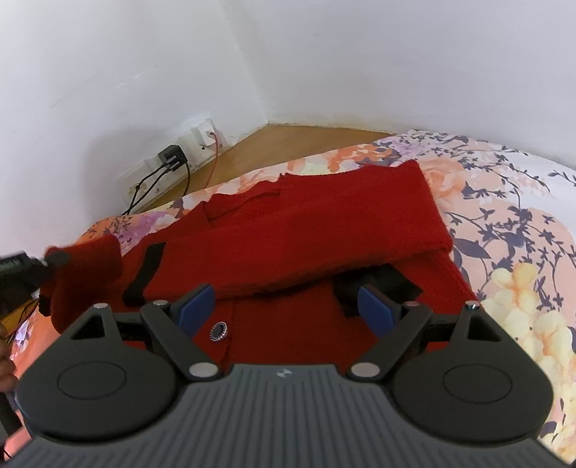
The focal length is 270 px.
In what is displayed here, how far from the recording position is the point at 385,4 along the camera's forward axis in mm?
290

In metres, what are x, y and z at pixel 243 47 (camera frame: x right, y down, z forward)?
(-0.113, -0.468, 0.572)

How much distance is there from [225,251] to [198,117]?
1.383 ft

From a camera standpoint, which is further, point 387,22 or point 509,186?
point 387,22

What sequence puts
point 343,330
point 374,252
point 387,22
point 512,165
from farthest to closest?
point 387,22
point 512,165
point 374,252
point 343,330

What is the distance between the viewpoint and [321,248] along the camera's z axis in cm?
26.7

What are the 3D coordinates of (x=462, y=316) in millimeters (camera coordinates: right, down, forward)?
(60, 29, 77)

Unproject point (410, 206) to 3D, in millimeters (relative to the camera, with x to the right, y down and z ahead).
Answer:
(127, -27, 264)

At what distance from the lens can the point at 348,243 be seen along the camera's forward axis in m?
0.257

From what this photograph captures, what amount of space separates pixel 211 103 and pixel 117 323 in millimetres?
645

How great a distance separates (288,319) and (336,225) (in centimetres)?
11.1

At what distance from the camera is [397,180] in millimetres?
305

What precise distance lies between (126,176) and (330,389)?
2.037ft

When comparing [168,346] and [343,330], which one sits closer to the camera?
[168,346]

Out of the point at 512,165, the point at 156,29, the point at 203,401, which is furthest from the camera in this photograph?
the point at 156,29

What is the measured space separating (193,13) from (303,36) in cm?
29.2

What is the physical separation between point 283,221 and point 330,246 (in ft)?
0.275

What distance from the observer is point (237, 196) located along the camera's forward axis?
42.0 centimetres

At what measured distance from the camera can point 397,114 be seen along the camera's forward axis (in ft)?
1.419

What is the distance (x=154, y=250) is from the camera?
382mm

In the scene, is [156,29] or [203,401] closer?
[203,401]

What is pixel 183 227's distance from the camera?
0.410 meters

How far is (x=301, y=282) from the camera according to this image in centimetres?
25.7
